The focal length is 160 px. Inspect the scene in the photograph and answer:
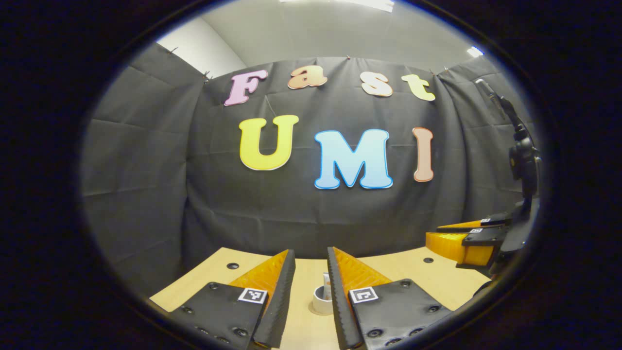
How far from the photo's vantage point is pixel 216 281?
42.6 cm

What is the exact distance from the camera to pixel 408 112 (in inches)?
30.51

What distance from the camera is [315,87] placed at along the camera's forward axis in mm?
825

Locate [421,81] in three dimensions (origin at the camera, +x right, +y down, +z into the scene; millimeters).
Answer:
(889, -894, 753)

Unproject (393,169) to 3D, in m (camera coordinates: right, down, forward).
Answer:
(0.463, -0.063, 0.779)

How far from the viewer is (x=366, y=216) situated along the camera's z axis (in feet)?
2.584

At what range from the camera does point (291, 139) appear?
0.824 meters

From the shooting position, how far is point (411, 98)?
77.4cm

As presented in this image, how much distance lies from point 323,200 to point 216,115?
0.974m

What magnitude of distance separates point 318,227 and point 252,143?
65.5 centimetres

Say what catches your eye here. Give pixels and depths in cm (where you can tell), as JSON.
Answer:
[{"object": "wooden desk", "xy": [399, 265], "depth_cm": 59.4}, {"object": "toothpaste tube", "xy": [326, 283]}]

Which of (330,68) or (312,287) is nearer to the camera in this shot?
(312,287)

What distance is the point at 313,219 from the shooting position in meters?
0.809

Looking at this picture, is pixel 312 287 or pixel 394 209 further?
pixel 394 209

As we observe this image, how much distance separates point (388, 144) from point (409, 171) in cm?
21.7

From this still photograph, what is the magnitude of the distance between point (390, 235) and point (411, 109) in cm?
92.1

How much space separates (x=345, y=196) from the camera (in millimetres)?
798
